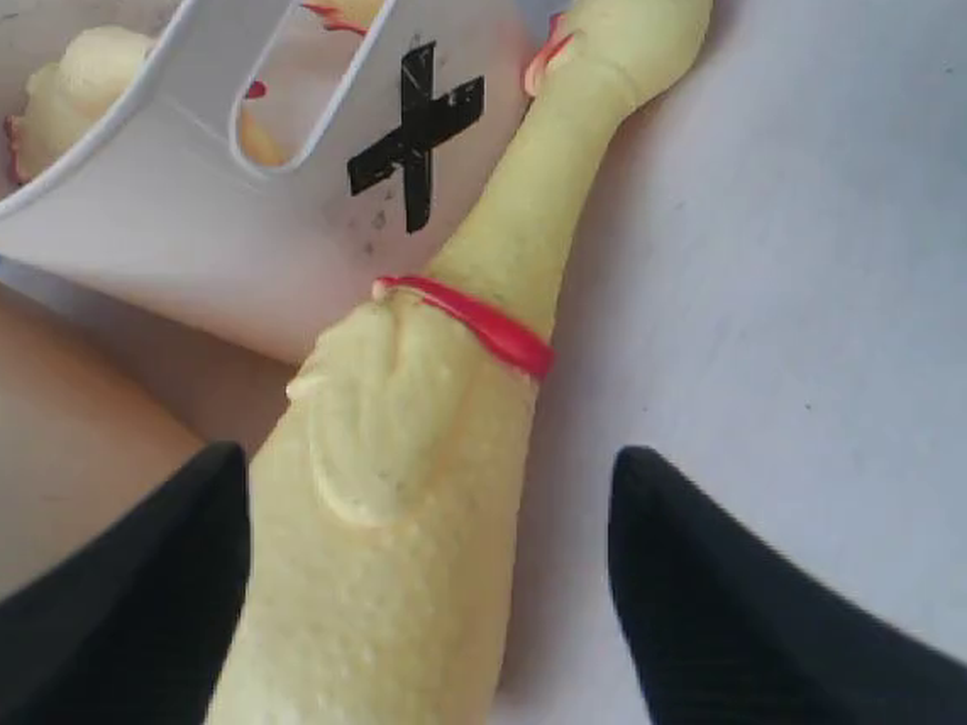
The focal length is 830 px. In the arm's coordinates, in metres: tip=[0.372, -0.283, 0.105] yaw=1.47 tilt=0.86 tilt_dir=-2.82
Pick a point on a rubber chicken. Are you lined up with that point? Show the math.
Rubber chicken: pixel (385, 480)
Going straight down, the gripper lands at: (634, 567)
Error right in the image: about -0.038 m
Error up in the image: about 0.014 m
Image right, in the arm's axes = (cos(yaw), sin(yaw)) = (cos(1.47), sin(1.47)) = (0.101, 0.995)
Image up, in the arm's axes = (-sin(yaw), cos(yaw)) = (-0.995, 0.101)
Move = error right * image right + error up * image up = -0.038 * (0.101, 0.995) + 0.014 * (-0.995, 0.101) = (-0.018, -0.036) m
Target = tip + move = (0.372, -0.283) + (-0.018, -0.036) = (0.354, -0.319) m
Length of the move = sqrt((-0.018)^2 + (-0.036)^2) = 0.040 m
Lined up (within 0.02 m)? 0.040 >= 0.02, so no
